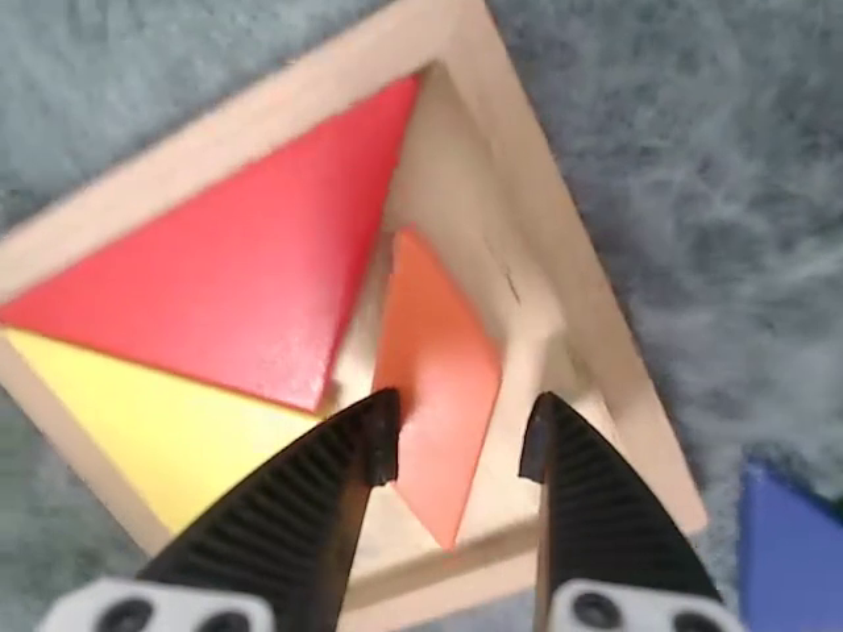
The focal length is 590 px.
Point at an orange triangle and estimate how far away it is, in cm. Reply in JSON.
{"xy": [441, 375], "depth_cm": 12.7}
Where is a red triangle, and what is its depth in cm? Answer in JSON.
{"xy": [252, 298], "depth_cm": 12.2}
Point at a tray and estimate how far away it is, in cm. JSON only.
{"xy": [580, 303], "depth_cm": 11.2}
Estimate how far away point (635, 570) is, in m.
0.081
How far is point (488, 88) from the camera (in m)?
0.099
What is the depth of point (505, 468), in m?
0.138
